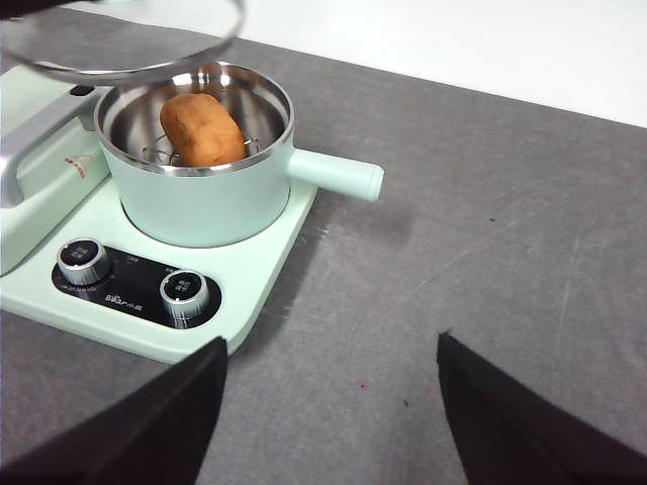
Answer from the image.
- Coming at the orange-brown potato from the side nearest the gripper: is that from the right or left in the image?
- right
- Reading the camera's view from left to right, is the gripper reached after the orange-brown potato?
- yes
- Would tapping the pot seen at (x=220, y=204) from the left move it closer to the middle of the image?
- yes
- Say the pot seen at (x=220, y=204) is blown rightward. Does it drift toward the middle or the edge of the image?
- the middle
